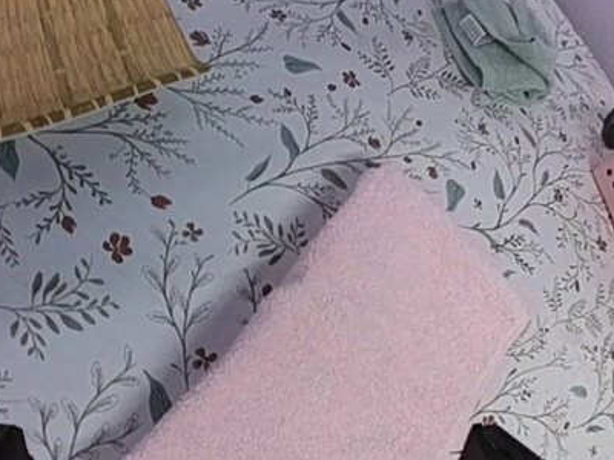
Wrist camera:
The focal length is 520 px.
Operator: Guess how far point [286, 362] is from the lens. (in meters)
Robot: Roughly 0.272 m.
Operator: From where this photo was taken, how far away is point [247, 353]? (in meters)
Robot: Roughly 0.263 m.
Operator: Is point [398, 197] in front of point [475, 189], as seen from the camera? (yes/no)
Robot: Yes.
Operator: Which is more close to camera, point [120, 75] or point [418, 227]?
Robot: Point [120, 75].
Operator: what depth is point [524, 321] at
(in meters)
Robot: Roughly 0.365 m.
